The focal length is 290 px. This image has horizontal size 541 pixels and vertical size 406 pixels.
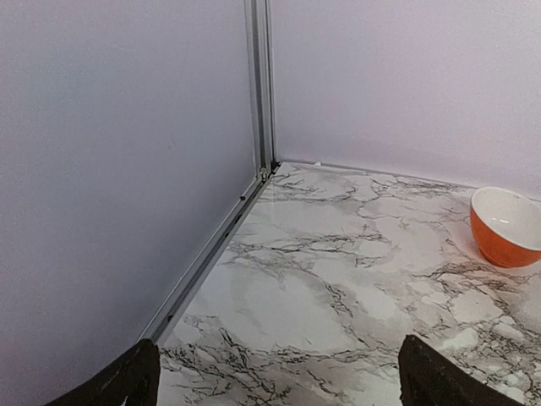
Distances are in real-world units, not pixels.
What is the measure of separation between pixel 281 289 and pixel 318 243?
7.5 centimetres

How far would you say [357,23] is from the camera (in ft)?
1.161

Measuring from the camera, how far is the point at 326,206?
36.4cm

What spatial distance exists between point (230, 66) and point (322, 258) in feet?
0.945

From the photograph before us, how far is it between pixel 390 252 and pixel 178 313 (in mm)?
223

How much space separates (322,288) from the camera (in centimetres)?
25.5

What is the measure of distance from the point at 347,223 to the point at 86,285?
0.280m

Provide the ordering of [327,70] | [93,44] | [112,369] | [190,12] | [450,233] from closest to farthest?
[112,369]
[93,44]
[190,12]
[450,233]
[327,70]

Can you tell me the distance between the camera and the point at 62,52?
13.6cm

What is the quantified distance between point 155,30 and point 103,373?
0.892 ft

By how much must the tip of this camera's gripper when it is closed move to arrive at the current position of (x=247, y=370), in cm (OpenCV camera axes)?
(-2.2, 6.9, 9.8)

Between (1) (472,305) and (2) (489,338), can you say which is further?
(1) (472,305)

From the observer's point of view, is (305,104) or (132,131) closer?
(132,131)

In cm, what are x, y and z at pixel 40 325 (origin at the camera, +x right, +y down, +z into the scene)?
(-16.4, 8.2, 14.1)

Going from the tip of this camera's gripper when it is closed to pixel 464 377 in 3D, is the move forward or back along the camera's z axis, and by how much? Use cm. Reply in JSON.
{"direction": "back", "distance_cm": 3.5}

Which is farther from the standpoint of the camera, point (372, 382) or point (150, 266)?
point (150, 266)

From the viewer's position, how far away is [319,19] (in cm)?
36.8

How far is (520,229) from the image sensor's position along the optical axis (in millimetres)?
253

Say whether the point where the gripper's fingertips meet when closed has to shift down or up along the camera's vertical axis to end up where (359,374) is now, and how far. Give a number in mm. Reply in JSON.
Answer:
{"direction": "down", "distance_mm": 71}

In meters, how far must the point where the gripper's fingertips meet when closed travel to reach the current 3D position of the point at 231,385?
0.122

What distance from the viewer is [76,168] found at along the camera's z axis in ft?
0.564

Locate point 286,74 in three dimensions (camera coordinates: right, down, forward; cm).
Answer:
(1.8, -22.1, 43.5)

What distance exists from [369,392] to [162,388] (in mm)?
154

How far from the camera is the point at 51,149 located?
0.487 ft

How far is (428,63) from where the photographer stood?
351mm

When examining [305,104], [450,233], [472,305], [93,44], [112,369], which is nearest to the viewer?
[112,369]

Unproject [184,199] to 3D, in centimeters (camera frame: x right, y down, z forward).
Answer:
(-10.4, -1.1, 31.6)
